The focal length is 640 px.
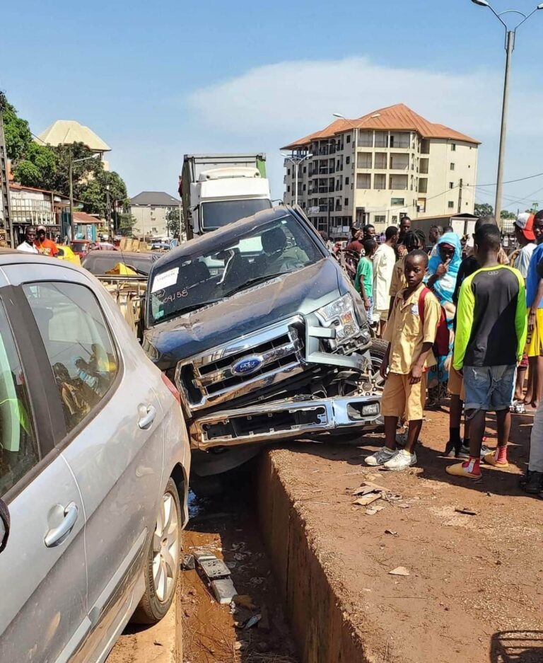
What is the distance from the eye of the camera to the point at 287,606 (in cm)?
423

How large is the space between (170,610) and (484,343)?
2689 mm

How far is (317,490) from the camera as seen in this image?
448 centimetres

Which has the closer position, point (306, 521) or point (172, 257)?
point (306, 521)

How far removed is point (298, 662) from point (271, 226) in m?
4.11

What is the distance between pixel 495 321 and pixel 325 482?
1.67 m

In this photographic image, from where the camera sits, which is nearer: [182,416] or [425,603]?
[425,603]

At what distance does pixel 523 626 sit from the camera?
110 inches

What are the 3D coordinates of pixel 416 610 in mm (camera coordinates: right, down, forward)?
(676, 1296, 2973)

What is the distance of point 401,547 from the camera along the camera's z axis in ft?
11.9

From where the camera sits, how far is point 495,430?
6.13m

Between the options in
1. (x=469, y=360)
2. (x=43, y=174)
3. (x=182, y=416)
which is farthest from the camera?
(x=43, y=174)

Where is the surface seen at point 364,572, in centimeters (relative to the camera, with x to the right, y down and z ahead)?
(48, 126, 333)

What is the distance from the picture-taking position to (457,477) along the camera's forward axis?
186 inches

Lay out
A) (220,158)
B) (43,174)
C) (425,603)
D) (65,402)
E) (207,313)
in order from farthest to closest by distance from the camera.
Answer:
(43,174)
(220,158)
(207,313)
(425,603)
(65,402)

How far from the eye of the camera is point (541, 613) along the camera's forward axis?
2896 mm

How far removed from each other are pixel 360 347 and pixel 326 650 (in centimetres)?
261

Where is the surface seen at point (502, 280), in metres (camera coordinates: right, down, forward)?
(1.60, -0.35, 4.42)

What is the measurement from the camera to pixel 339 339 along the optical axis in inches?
203

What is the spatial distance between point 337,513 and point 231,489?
98.3 inches

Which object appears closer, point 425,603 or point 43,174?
point 425,603

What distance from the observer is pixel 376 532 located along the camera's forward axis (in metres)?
3.84

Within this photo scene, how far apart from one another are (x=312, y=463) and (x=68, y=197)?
63324mm
